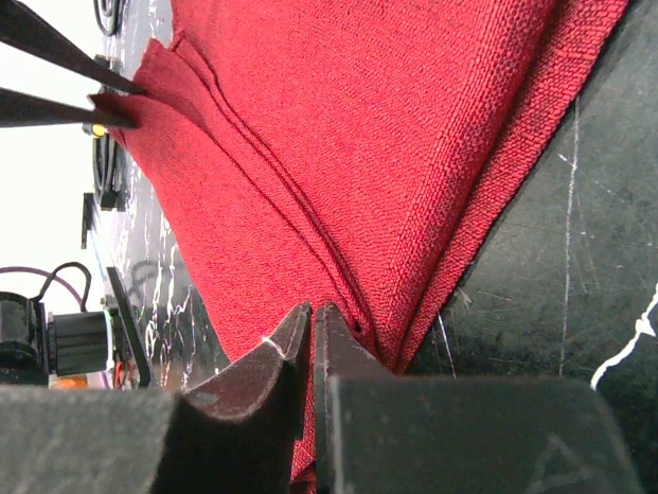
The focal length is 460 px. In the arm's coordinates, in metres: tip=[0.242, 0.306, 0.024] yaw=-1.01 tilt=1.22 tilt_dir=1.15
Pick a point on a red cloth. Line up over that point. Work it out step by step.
Red cloth: pixel (349, 119)
Spot straight below the gripper: (322, 312)
Gap right in the picture ≈ 0.014 m
Gap up in the picture ≈ 0.060 m
Picture right, in the arm's axes = (cos(yaw), sin(yaw)) = (cos(-1.01), sin(-1.01)) = (0.532, -0.847)
Picture up, in the arm's axes = (-sin(yaw), cos(yaw)) = (0.847, 0.532)
Move = gap right × picture right + gap up × picture up = 0.014 × (0.532, -0.847) + 0.060 × (0.847, 0.532) = (0.058, 0.020) m
New position = tip + move = (0.242, 0.306) + (0.058, 0.020) = (0.300, 0.326) m
Length of the move = √(0.058² + 0.020²) = 0.061 m
Lined up before the move (within 0.02 m)? 0.061 ≥ 0.02, so no
